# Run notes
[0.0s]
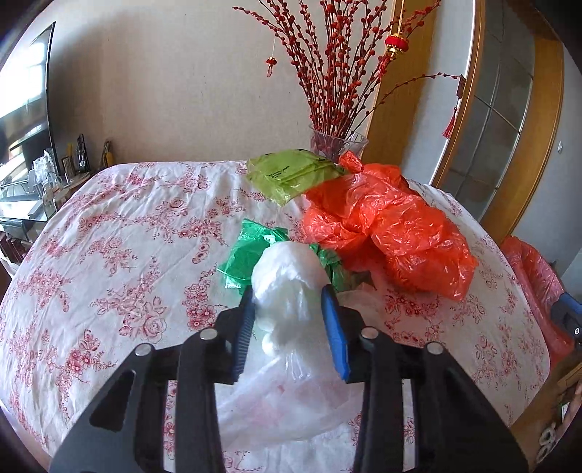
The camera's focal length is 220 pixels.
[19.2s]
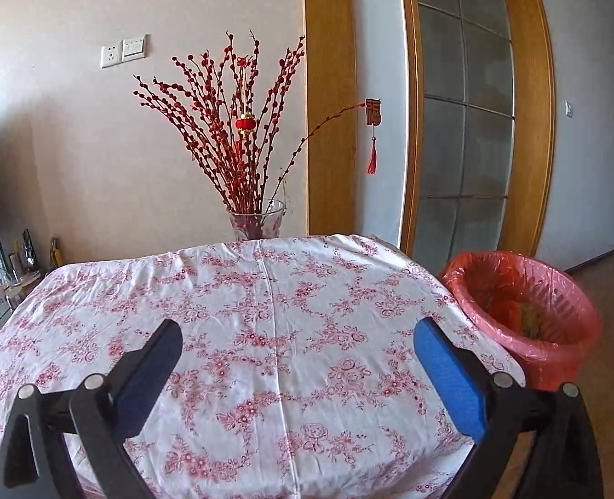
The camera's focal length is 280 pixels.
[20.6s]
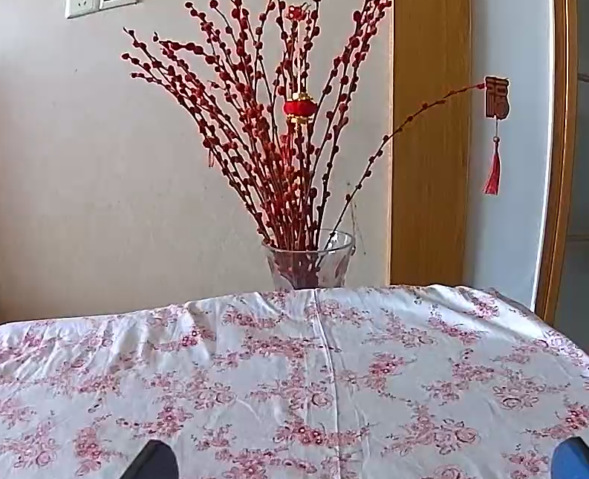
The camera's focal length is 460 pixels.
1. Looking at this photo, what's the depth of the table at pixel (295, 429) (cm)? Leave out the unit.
30.2
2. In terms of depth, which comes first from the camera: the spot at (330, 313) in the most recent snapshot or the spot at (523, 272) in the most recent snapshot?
spot at (330, 313) in the most recent snapshot
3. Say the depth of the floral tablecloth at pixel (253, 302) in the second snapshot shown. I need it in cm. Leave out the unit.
35.6
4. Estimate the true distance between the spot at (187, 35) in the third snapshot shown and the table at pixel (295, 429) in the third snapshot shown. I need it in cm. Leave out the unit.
79.6
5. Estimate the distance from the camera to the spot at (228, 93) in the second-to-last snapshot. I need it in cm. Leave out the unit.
71.1
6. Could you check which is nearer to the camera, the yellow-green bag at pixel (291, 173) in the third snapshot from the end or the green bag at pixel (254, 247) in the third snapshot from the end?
green bag
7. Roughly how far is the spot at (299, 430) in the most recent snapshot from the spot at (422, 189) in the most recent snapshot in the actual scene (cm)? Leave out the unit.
68.2
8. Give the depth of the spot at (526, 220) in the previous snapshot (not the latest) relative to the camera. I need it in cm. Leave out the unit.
129.1
